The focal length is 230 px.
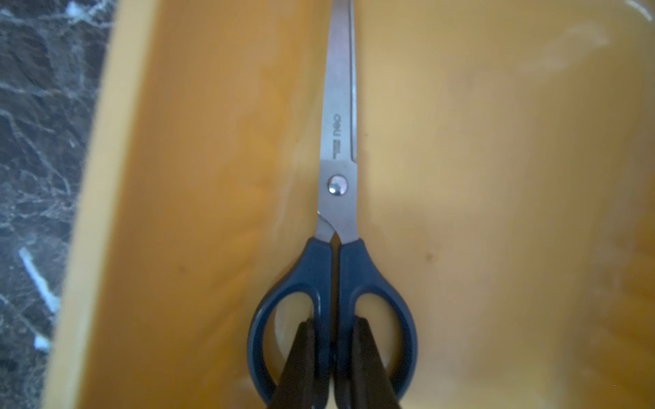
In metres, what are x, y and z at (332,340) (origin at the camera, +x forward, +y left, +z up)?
(0.089, -0.003, -0.049)

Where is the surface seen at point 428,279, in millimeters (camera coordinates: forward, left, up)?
(96, -43, -29)

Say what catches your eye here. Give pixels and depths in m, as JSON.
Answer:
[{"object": "dark blue scissors", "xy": [336, 184], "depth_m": 0.088}]

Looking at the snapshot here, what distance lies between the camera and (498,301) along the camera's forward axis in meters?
0.096

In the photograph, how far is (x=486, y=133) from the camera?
94mm

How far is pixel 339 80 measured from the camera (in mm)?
89

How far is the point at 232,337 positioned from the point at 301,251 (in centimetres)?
4.2

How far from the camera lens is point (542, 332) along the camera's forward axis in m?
0.096

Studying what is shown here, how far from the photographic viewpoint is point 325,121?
0.290ft

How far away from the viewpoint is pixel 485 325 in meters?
0.096

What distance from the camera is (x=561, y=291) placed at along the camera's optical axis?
3.76 inches

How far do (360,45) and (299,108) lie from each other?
3.5 cm

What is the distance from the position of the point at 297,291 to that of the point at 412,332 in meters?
0.047

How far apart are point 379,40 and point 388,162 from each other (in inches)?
1.83

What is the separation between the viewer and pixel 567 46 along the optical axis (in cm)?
9.1
